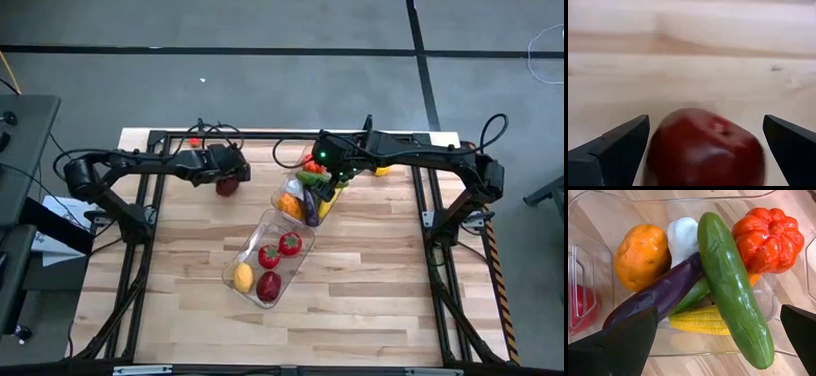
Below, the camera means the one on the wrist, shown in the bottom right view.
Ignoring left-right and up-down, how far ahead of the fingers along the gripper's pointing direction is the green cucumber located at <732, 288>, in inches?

2.0 in

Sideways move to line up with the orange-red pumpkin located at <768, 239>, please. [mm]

right by 54 mm

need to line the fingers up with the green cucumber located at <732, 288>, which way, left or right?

right

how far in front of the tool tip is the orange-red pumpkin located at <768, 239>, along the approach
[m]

0.084 m

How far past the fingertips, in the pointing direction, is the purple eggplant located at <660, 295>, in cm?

7.0 cm

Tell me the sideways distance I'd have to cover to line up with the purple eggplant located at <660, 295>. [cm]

left by 6.1 cm

